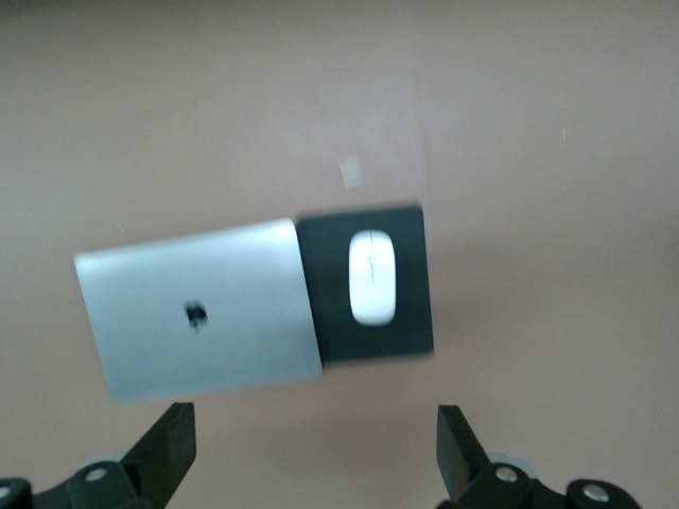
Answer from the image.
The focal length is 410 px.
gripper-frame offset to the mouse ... Right by 4.7 centimetres, then up by 4.6 centimetres, then forward by 37.0 centimetres.
